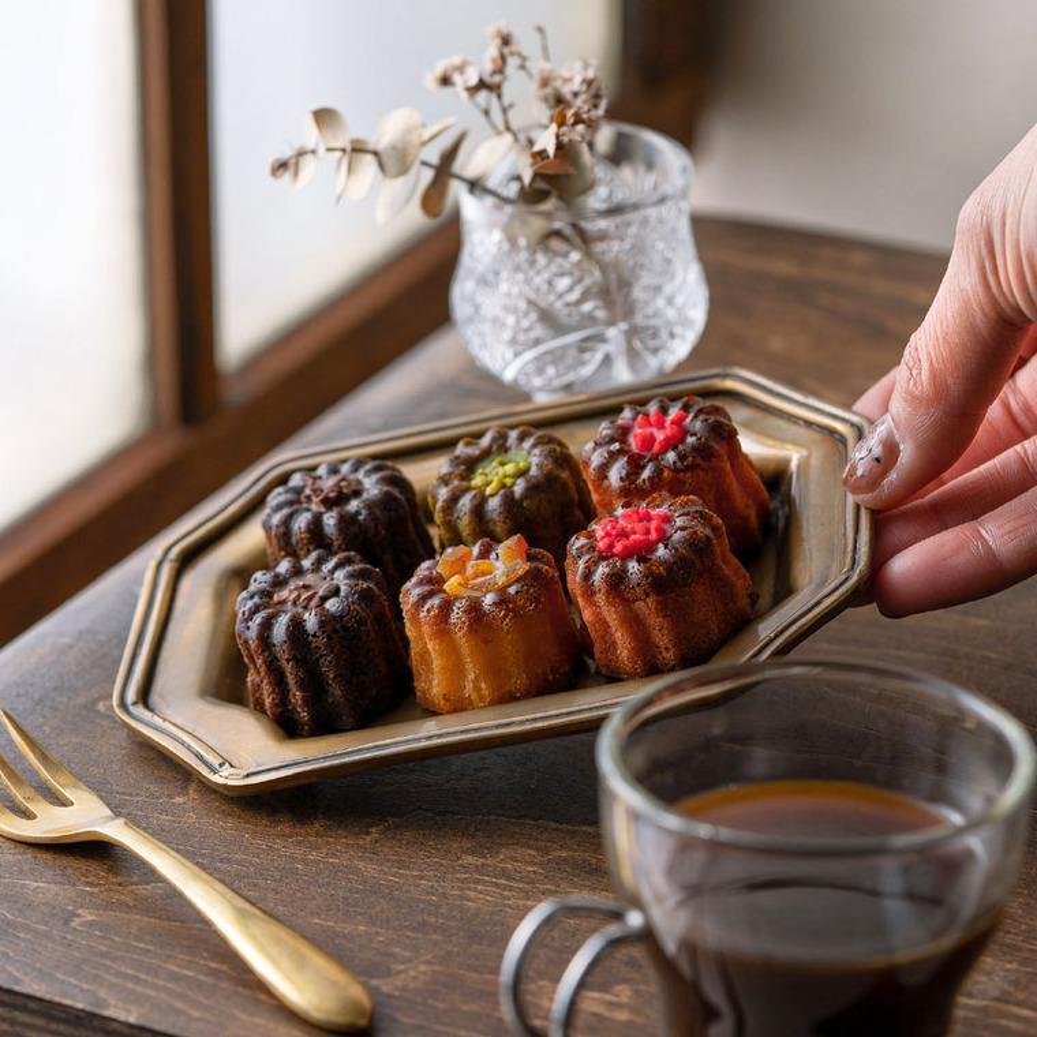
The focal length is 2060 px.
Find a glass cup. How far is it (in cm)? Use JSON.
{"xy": [800, 850], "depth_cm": 36.7}
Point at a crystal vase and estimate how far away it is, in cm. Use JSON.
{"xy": [584, 273], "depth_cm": 64.9}
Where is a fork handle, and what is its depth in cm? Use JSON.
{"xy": [258, 938], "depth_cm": 44.4}
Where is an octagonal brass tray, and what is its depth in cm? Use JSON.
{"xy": [229, 549], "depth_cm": 56.6}
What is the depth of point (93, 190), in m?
0.80
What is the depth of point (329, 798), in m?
0.50
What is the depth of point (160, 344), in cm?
86.4
